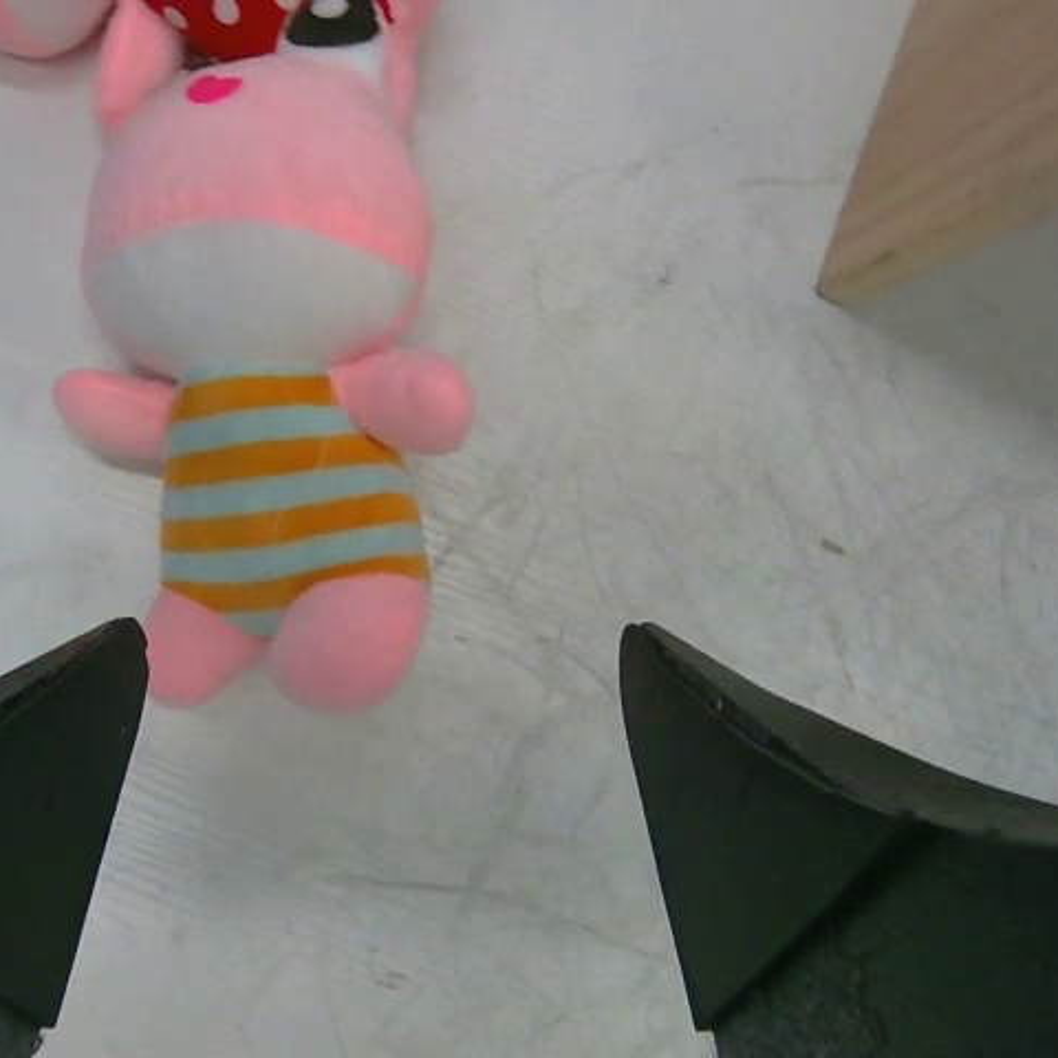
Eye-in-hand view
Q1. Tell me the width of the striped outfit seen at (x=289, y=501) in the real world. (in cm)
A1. The striped outfit seen at (x=289, y=501): about 7.3 centimeters.

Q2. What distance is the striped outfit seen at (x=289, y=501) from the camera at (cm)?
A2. 23.2 centimeters.

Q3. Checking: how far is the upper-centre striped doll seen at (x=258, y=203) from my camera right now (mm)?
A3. Estimated at 212 millimeters.

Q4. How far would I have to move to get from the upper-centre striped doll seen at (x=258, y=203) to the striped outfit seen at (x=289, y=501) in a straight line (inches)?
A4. Roughly 3.0 inches.

